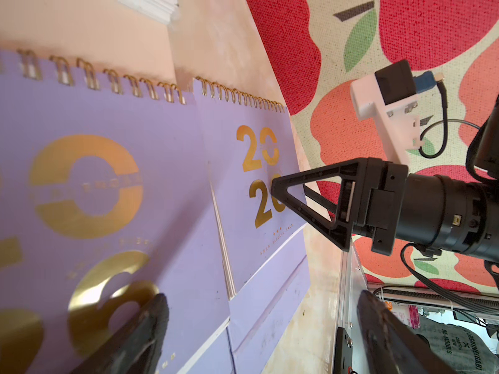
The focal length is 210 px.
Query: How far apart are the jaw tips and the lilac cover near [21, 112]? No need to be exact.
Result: around 11cm
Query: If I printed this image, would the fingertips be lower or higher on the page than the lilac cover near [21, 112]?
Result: lower
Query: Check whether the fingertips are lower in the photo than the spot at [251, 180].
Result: yes
